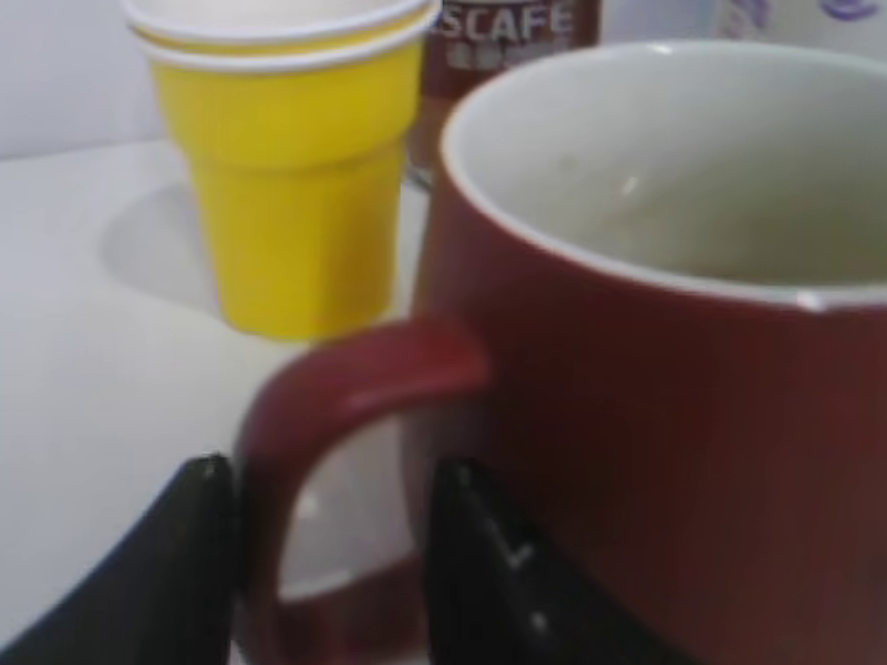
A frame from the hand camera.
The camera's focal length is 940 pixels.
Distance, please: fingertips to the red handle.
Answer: 2.6 centimetres
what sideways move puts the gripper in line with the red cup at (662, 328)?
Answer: right 3.4 centimetres
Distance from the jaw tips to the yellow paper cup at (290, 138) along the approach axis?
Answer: 9.3 centimetres
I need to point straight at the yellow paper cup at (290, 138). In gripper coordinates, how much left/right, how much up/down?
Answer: left 0.7 centimetres / up 3.2 centimetres
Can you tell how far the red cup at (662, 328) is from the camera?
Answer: 9.8 centimetres
